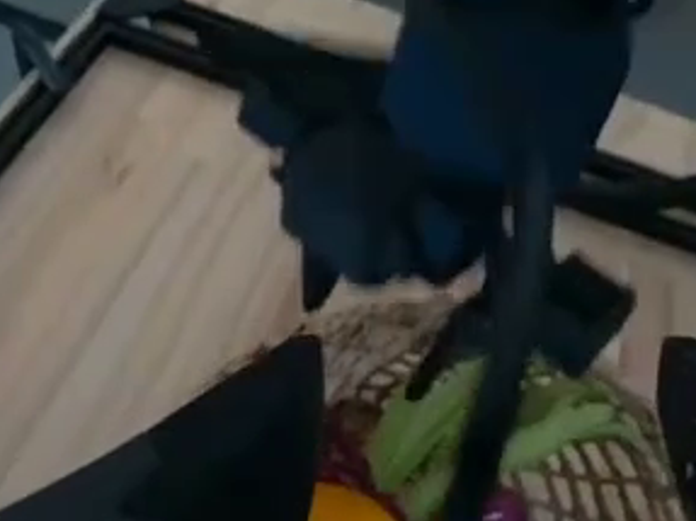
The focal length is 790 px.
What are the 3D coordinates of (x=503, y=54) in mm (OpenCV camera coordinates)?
(42, -55, 205)

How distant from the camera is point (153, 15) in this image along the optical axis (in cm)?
75.9

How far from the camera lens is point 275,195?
2.224ft

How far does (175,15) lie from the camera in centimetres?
76.5

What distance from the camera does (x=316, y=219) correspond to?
28.4cm

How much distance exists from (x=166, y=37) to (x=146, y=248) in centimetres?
23.6

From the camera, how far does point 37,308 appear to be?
581 mm

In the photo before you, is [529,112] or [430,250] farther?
[430,250]

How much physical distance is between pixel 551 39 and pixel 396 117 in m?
0.058

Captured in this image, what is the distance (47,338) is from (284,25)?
398mm

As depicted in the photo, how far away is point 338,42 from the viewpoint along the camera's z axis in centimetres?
79.6

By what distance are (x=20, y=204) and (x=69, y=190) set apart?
1.45 inches

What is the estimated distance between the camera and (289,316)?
2.011 feet

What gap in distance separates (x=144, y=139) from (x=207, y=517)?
656 mm

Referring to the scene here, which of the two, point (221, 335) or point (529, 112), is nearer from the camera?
point (529, 112)

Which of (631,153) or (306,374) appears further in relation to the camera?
(631,153)

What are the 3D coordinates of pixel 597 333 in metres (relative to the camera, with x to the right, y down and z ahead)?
(0.089, 0.026, 0.273)

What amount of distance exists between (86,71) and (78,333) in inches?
10.52

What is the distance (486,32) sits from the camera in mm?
204

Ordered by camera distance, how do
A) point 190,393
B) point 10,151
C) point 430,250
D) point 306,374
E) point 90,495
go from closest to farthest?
1. point 90,495
2. point 306,374
3. point 430,250
4. point 190,393
5. point 10,151

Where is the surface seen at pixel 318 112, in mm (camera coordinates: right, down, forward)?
(-11, -57, 305)

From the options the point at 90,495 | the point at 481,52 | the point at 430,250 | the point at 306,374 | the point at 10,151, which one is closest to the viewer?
the point at 90,495

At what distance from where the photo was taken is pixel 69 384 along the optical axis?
553 mm
